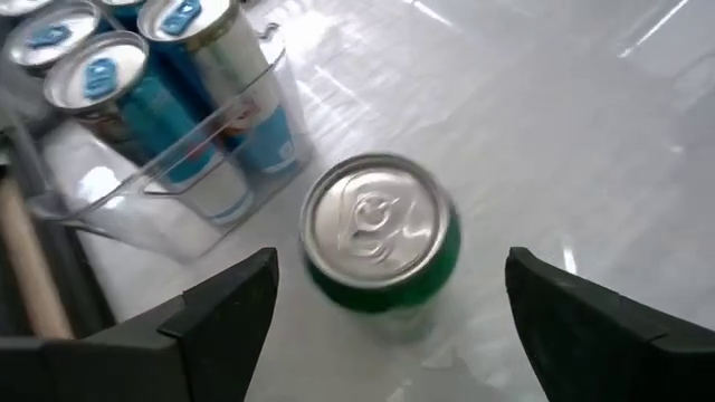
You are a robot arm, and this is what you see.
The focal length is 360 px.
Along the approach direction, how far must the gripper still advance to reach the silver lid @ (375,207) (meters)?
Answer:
roughly 0.039 m
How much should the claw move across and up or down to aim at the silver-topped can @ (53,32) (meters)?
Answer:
left 0.182 m and up 0.077 m
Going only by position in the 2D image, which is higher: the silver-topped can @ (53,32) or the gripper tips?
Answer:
the silver-topped can @ (53,32)
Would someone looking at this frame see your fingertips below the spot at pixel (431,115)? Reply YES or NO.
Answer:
YES
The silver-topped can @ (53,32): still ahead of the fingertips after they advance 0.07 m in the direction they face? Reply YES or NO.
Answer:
YES
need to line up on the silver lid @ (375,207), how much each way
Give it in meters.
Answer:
left 0.004 m and up 0.005 m
